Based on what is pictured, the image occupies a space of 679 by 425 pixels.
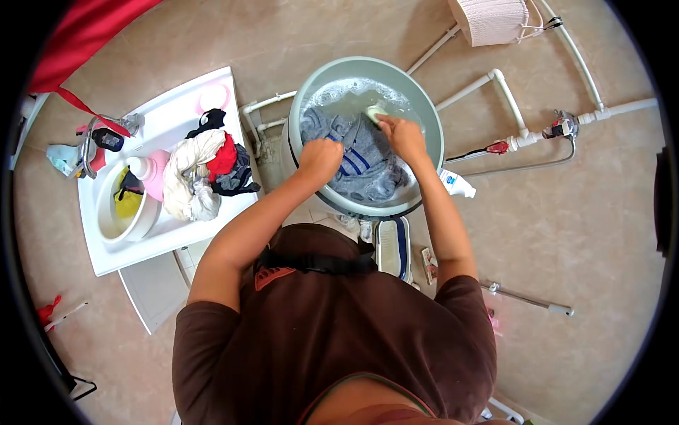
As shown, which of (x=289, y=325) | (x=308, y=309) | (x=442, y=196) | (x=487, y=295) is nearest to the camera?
(x=289, y=325)

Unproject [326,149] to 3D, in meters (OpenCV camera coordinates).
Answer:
(-0.027, -0.098, 0.408)

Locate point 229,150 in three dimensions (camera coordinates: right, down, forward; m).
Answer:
(-0.292, -0.133, 0.512)

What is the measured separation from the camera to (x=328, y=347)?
20.4 cm

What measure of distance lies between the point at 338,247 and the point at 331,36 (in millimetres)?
629

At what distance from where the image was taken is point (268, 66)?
2.005 feet

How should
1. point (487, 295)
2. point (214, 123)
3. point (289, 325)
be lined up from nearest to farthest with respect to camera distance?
point (289, 325) < point (214, 123) < point (487, 295)

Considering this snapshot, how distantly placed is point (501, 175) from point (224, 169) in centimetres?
93.9

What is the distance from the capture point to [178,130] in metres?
0.541

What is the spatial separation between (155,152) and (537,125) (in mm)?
1226

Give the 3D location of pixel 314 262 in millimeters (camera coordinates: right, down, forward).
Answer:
(-43, 105, 357)

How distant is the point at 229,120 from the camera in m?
0.559

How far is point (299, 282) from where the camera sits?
29.5 centimetres

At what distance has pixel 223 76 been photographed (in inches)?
20.63

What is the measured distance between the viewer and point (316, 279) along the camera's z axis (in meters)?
0.310

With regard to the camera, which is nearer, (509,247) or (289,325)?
(289,325)

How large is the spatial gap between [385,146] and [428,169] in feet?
0.532

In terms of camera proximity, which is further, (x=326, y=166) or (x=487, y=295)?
(x=487, y=295)

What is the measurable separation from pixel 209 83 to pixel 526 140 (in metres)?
1.010

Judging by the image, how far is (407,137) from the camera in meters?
0.409

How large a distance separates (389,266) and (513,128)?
1.293m

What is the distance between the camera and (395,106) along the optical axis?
1.927ft

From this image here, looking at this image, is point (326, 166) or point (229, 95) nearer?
point (326, 166)
